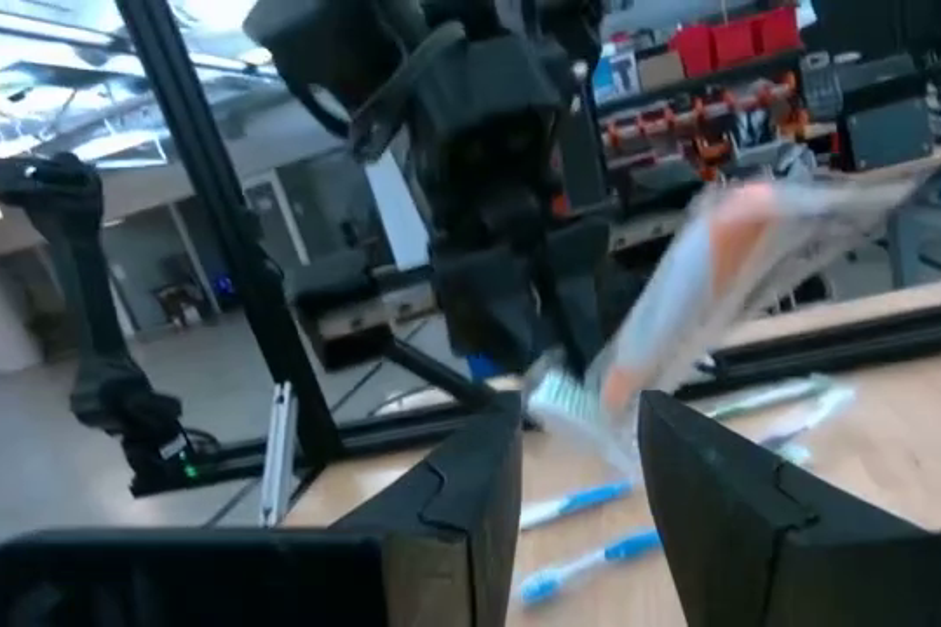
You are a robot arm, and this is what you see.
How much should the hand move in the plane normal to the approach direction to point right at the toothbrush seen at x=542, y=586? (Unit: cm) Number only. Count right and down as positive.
(0.2, 23.6)

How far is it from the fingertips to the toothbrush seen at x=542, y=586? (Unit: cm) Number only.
29.9

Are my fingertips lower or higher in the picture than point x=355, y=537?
higher

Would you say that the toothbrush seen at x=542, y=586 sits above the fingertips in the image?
no

